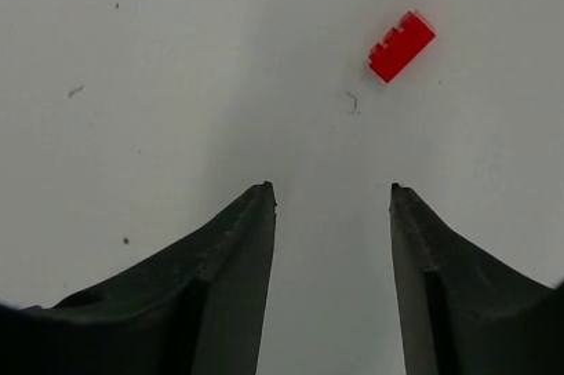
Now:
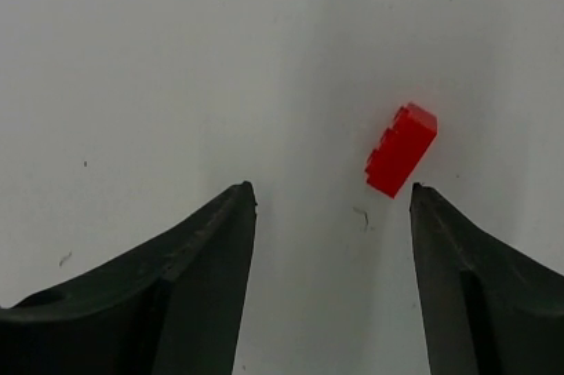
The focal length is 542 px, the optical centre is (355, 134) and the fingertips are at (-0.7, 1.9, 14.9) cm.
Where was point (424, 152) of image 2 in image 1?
[422, 48]
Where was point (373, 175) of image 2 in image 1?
[373, 62]
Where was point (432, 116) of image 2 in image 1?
[431, 25]
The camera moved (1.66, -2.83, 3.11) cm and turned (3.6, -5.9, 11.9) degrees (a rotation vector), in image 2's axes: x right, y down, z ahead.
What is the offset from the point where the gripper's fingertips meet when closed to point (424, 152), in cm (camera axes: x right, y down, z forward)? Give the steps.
Match in image 1: (422, 48)
Lens distortion: small
Corrected for the turn = (422, 48) rotated by (-3.6, 5.9, -11.9) degrees = (462, 63)
Parallax in y = 63 - 152 = -89 px
Pixels from centre = 63 - 134 = -71 px
Depth = (focal length * move down - pixels from centre * move ahead) / parallax = (542 * (-2.83) - (-71) * 3.11) / (-89) = (-1533.86 - (-220.81)) / (-89) = -1313.05 / (-89) = 14.8 cm
Right of the camera = (x - centre x) * depth / focal length = (424 - 355) * 14.8 / 542 = 1.9 cm
Down from the camera = (y - centre y) * depth / focal length = (152 - 134) * 14.8 / 542 = 0.5 cm
Offset = (right, down, depth) - fingertips = (1.9, 0.5, 14.8) - (-0.7, 1.9, 14.9) = (2.6, -1.4, -0.1) cm
Would the fingertips close on that exact spot? maybe
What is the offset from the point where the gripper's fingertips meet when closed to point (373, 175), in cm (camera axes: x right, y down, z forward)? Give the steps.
Match in image 1: (373, 62)
Lens distortion: small
Corrected for the turn = (373, 62) rotated by (-3.6, 5.9, -11.9) degrees = (417, 88)
Parallax in y = 88 - 175 = -87 px
Pixels from centre = 88 - 134 = -46 px
Depth = (focal length * move down - pixels from centre * move ahead) / parallax = (542 * (-2.83) - (-46) * 3.11) / (-87) = (-1533.86 - (-143.06)) / (-87) = -1390.8 / (-87) = 16.0 cm
Right of the camera = (x - centre x) * depth / focal length = (373 - 355) * 16.0 / 542 = 0.5 cm
Down from the camera = (y - centre y) * depth / focal length = (175 - 134) * 16.0 / 542 = 1.2 cm
Offset = (right, down, depth) - fingertips = (0.5, 1.2, 16.0) - (-0.7, 1.9, 14.9) = (1.2, -0.7, 1.1) cm
Would the fingertips close on that exact spot? maybe
